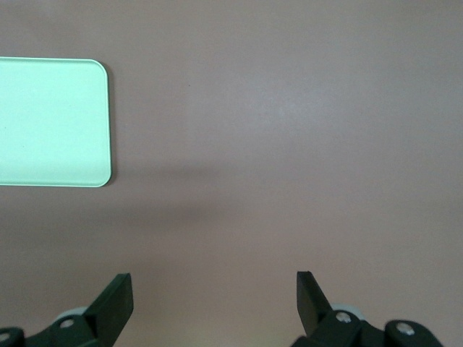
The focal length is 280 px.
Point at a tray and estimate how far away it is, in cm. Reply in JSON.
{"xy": [55, 144], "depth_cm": 59.8}
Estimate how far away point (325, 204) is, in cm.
61.7
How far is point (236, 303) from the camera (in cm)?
65.4
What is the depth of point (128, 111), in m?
0.59
